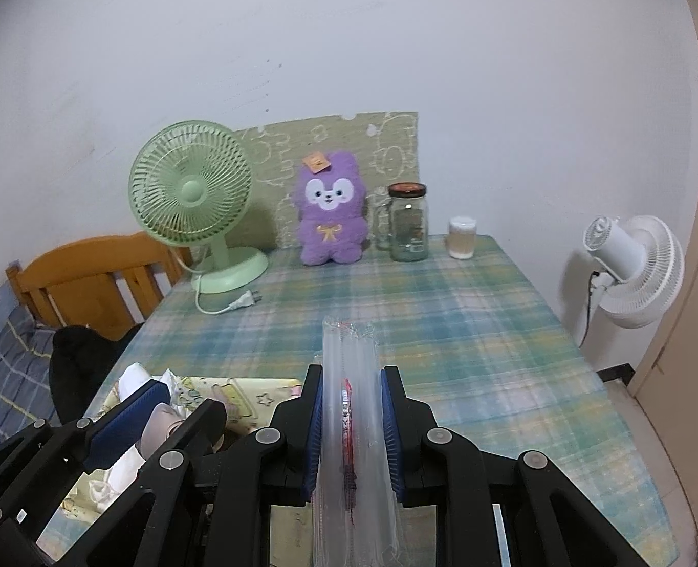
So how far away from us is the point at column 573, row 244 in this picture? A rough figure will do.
27 inches

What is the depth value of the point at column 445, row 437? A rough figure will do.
3 inches

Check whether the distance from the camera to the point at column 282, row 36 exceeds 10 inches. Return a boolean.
true

